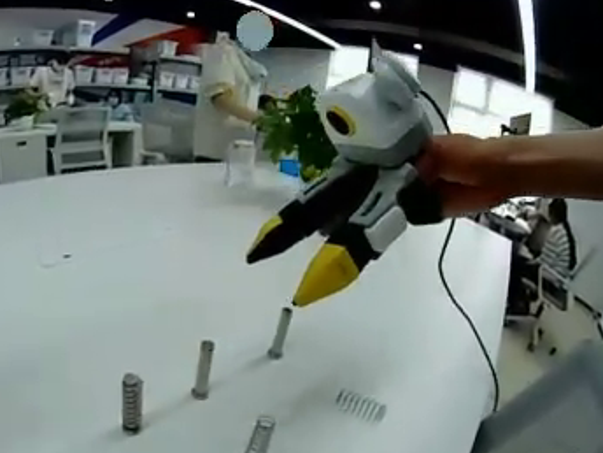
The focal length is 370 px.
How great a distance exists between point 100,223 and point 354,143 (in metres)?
0.559

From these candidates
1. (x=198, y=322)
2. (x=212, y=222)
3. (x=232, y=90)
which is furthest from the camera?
(x=232, y=90)

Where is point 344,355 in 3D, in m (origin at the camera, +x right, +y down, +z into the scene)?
(0.056, 0.149, 0.423)

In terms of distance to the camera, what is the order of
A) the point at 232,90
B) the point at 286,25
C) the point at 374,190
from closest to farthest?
the point at 374,190 < the point at 232,90 < the point at 286,25

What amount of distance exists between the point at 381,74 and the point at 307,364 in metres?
0.299

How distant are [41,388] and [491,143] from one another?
452mm

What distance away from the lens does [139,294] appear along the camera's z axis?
437 mm

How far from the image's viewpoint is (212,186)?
1099mm

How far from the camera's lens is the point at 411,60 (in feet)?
18.628

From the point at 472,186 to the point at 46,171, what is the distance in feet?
10.161

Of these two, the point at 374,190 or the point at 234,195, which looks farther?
the point at 234,195

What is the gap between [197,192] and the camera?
998 mm

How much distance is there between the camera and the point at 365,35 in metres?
5.830

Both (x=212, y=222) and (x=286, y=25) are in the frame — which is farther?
(x=286, y=25)

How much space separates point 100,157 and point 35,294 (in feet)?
9.481

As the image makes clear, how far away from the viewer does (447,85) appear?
535.2 cm

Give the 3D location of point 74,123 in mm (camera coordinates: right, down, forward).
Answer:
(-1765, -950, 2565)

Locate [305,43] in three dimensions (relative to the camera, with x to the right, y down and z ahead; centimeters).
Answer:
(29.7, -347.4, 643.9)

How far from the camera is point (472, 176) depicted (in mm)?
285

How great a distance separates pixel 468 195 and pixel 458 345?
1.056 ft

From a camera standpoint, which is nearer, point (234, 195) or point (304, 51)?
point (234, 195)

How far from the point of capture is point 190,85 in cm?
572.8

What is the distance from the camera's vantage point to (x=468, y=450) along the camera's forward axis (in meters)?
0.315
